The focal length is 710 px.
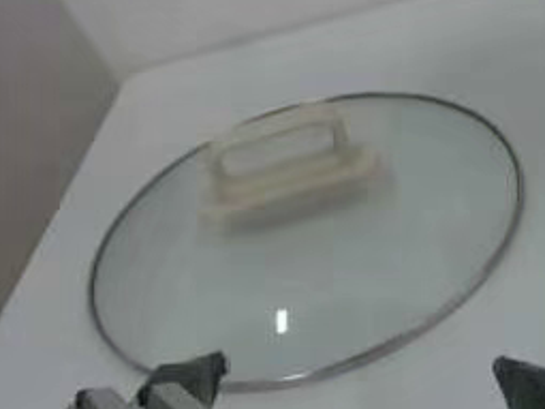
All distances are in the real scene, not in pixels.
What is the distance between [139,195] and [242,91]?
0.158 m

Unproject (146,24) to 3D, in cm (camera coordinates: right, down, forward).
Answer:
(-12.6, -18.2, 72.6)

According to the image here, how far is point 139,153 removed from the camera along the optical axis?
0.596m

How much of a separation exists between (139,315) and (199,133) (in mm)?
217

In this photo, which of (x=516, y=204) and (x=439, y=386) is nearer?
(x=439, y=386)

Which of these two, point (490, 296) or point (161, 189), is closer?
point (490, 296)

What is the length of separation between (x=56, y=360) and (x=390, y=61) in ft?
1.156

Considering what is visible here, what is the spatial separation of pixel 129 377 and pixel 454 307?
17.4 centimetres

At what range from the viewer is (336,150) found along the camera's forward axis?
42.2 cm

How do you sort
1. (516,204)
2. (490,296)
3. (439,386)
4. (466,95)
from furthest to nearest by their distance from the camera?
(466,95) → (516,204) → (490,296) → (439,386)

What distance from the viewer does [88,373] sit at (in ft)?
1.294

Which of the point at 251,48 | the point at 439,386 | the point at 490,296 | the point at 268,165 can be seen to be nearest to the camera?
the point at 439,386

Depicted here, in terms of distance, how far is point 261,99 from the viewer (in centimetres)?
60.5

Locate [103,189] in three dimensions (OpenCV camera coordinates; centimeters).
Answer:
(-13.1, -1.2, 56.4)

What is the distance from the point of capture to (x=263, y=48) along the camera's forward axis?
69.7cm

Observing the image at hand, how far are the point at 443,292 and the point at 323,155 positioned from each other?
11.5 centimetres

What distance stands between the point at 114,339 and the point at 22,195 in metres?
0.501

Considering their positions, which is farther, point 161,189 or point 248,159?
point 161,189

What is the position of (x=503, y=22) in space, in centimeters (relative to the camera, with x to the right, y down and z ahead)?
(19.6, -15.4, 57.8)

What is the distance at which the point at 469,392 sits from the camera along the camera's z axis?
0.306 m

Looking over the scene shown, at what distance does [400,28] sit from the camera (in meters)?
0.632

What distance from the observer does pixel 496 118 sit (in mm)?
470

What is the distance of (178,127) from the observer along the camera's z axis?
0.613 m
